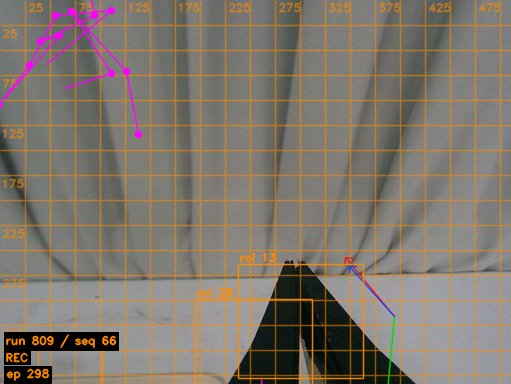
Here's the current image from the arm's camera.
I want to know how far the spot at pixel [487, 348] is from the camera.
38.3 cm

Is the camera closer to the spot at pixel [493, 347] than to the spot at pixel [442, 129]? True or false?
False

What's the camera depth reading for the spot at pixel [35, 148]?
32.8 cm

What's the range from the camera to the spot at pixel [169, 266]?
43.9 cm

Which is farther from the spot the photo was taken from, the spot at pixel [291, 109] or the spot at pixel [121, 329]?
The spot at pixel [121, 329]

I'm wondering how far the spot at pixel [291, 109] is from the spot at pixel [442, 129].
15.2 cm

